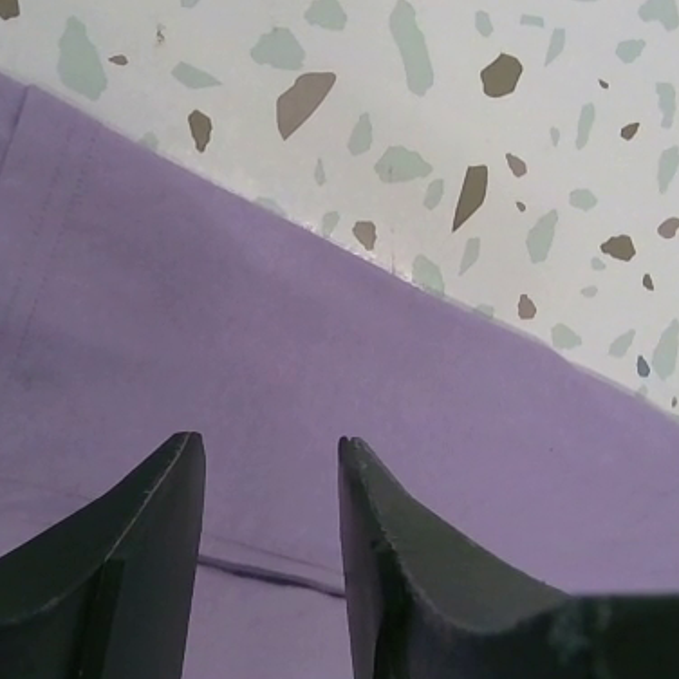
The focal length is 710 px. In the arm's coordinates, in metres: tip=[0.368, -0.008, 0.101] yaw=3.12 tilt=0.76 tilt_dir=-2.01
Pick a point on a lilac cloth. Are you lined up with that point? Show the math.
Lilac cloth: pixel (82, 306)
Where the gripper would land, going straight down: (180, 363)
Offset right in the image ≈ -0.030 m
Offset up in the image ≈ 0.020 m
Image right, in the arm's axes = (cos(yaw), sin(yaw)) = (cos(3.12), sin(3.12)) = (-1.000, 0.022)
Image up, in the arm's axes = (-sin(yaw), cos(yaw)) = (-0.022, -1.000)
Move = offset right × image right + offset up × image up = -0.030 × (-1.000, 0.022) + 0.020 × (-0.022, -1.000) = (0.030, -0.021) m
Target = tip + move = (0.368, -0.008) + (0.030, -0.021) = (0.398, -0.029) m
Length of the move = √(0.030² + (-0.021)²) = 0.037 m
Lined up (within 0.02 m)? 0.037 ≥ 0.02, so no
